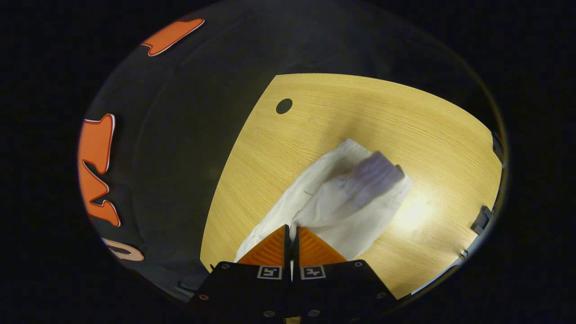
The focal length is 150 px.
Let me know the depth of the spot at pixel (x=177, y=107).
approximately 23.2 centimeters
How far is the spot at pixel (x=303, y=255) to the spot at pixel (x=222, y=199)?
approximately 43.4 centimeters
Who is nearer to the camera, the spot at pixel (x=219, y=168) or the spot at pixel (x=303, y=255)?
the spot at pixel (x=303, y=255)
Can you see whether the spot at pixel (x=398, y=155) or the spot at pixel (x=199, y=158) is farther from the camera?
the spot at pixel (x=199, y=158)
